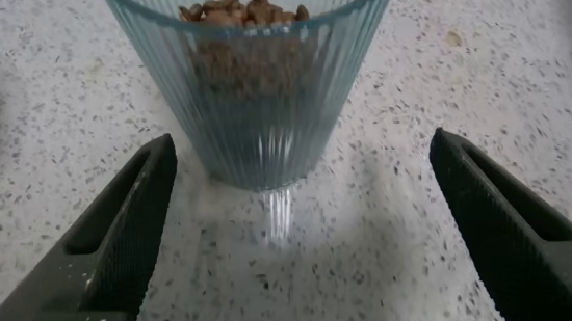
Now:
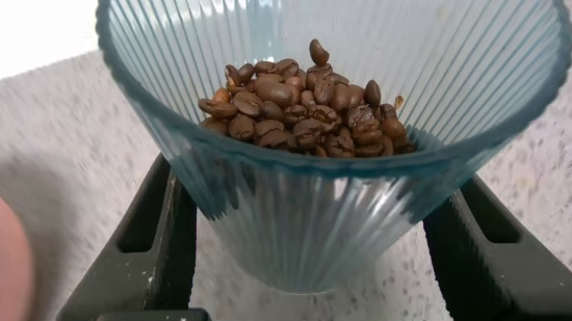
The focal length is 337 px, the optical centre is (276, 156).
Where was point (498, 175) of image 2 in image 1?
[439, 72]
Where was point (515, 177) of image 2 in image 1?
[453, 75]
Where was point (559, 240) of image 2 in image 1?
[486, 125]
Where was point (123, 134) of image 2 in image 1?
[59, 25]
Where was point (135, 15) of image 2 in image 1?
out of view
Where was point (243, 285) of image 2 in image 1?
[194, 164]
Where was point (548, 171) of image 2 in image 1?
[481, 71]
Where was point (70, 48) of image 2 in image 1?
out of view
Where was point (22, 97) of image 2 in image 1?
out of view
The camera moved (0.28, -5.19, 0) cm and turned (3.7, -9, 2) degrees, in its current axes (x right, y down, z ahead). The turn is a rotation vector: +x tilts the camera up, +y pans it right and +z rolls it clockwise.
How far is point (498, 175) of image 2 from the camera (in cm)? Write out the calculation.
Same point in image 1: (439, 72)
Lens distortion: small
With the camera's turn undone = (439, 72) rotated by (-3.7, 9, -2) degrees = (504, 81)
Disparity in y = 81 − 175 = -94 px
Pixels from centre = 81 − 156 = -75 px
Depth = (focal length × move down − pixels from centre × move ahead) / disparity = (337 × (-5.19) − (-75) × 0) / (-94) = (-1749.03 − 0) / (-94) = -1749.03 / (-94) = 18.6 cm
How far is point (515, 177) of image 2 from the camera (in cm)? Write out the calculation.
Same point in image 1: (453, 75)
Lens distortion: small
With the camera's turn undone = (453, 75) rotated by (-3.7, 9, -2) degrees = (521, 83)
Disparity in y = 83 − 177 = -94 px
Pixels from centre = 83 − 156 = -73 px
Depth = (focal length × move down − pixels from centre × move ahead) / disparity = (337 × (-5.19) − (-73) × 0) / (-94) = (-1749.03 − 0) / (-94) = -1749.03 / (-94) = 18.6 cm
